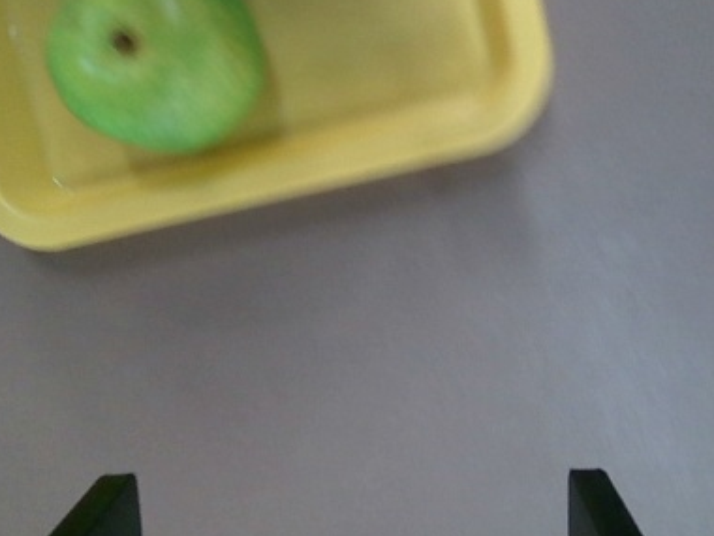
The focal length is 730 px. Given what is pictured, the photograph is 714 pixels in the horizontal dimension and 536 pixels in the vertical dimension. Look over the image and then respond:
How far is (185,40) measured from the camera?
0.259 meters

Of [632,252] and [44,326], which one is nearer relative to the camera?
[632,252]

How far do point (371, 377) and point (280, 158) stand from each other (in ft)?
0.364

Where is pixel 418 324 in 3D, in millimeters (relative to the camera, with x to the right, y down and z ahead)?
(29, 26, 337)

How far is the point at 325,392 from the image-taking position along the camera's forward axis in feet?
1.152

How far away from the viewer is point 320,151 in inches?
11.94

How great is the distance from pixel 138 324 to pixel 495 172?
0.186 m

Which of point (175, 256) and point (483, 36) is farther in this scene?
point (175, 256)

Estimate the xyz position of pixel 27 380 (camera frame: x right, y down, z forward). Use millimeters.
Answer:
(-165, 56, 378)

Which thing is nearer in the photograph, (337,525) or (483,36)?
(483,36)

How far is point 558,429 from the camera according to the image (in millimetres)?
333

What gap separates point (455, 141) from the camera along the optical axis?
0.289 metres

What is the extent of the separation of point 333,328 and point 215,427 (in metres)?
0.079

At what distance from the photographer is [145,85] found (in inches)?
10.39

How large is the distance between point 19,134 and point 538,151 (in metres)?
0.236

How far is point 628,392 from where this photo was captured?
0.325 metres

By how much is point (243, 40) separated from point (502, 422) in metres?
0.203

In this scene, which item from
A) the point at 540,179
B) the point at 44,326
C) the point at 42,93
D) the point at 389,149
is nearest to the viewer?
the point at 389,149

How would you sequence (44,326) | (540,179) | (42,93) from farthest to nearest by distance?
(44,326) > (42,93) > (540,179)

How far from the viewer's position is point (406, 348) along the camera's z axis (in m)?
0.340

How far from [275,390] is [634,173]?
0.193 m

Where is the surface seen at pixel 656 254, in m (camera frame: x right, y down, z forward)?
(0.132, -0.006, 0.312)

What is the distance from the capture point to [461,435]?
1.124ft
